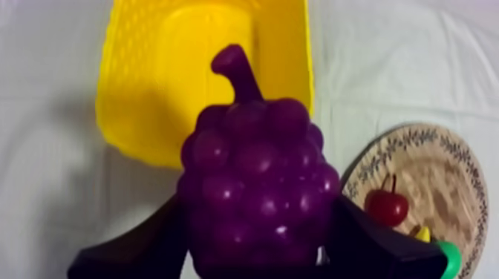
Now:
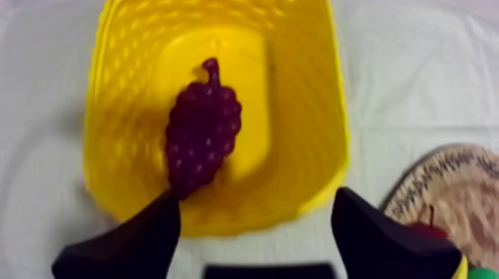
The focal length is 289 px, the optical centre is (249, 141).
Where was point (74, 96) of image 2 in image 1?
[80, 58]
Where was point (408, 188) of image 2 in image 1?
[373, 157]
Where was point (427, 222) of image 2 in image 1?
[389, 190]
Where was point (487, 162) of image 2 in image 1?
[451, 143]
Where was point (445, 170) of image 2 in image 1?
[409, 144]
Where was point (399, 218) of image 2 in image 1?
[363, 184]
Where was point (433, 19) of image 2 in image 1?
[408, 12]
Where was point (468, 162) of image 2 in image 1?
[431, 141]
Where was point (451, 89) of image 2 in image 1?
[419, 74]
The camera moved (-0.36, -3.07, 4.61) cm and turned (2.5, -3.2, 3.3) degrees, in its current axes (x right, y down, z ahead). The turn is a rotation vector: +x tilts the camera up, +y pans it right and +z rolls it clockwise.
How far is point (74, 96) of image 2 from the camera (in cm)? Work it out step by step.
Match in image 1: (80, 58)
Lens distortion: too large to triangulate
Estimated depth ~ 29.8 cm
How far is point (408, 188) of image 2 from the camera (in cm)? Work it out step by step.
Match in image 1: (373, 157)
Lens distortion: too large to triangulate
Estimated depth ~ 29.5 cm
